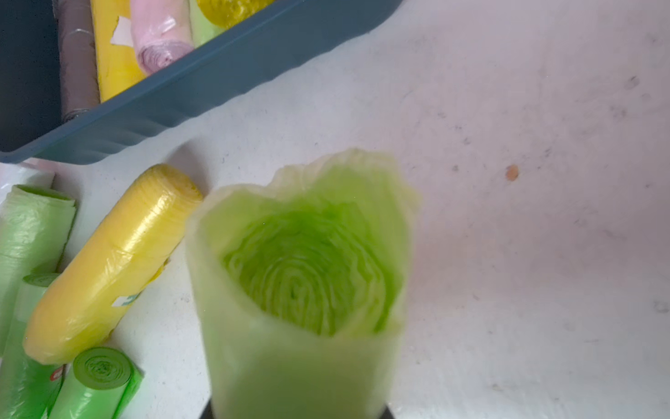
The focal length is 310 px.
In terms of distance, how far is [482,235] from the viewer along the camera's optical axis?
0.585ft

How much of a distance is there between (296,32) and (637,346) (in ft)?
0.70

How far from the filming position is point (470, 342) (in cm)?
17.4

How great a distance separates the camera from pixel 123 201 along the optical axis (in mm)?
195

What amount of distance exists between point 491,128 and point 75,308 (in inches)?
11.41

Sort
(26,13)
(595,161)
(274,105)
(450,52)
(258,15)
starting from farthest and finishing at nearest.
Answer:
(26,13), (274,105), (450,52), (595,161), (258,15)

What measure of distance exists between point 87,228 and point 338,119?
0.831 feet

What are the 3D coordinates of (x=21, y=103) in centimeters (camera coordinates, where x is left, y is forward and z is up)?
(28.3, 23.5, 8.9)

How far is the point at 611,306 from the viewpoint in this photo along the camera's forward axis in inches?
6.39

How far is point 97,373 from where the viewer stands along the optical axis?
0.21 m

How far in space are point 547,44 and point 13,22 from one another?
1.410 ft

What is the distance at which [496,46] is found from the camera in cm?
18.6

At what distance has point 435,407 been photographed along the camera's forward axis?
0.17 m

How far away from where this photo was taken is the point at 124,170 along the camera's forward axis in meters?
0.26

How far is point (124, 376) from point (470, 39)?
319 millimetres

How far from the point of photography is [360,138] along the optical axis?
20.1 cm

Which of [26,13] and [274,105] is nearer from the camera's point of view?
[274,105]

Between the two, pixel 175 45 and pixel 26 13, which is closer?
pixel 175 45

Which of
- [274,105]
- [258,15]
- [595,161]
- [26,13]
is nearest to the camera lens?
[258,15]

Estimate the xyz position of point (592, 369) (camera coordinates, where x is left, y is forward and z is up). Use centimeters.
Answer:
(-11.5, 16.1, -6.7)

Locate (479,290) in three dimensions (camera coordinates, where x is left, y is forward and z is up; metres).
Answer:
(-0.074, 0.176, -0.039)

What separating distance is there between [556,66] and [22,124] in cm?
39.2

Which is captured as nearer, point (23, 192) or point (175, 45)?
point (175, 45)
